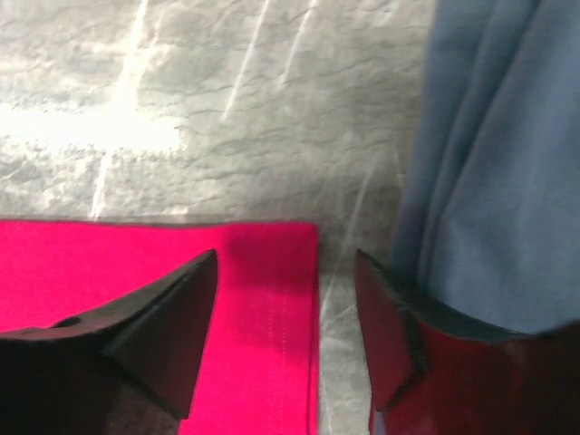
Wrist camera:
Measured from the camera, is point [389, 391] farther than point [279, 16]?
no
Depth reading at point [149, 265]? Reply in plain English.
Looks like 6.5 in.
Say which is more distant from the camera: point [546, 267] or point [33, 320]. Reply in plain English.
Point [33, 320] is the more distant one.
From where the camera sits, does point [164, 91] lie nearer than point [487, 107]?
no
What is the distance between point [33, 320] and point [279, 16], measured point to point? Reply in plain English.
About 7.0 in apart.
